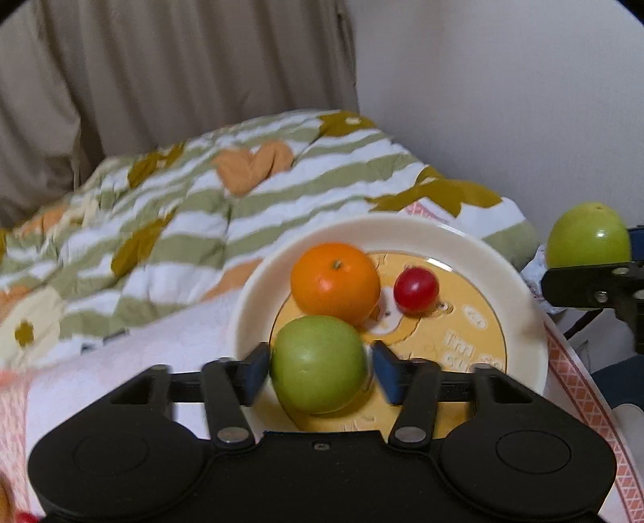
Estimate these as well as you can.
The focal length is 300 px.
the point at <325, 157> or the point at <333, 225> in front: point at <333, 225>
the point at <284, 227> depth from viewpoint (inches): 22
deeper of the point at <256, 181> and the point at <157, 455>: point at <256, 181>
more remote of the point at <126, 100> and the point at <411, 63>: point at <126, 100>
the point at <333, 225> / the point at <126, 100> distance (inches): 47
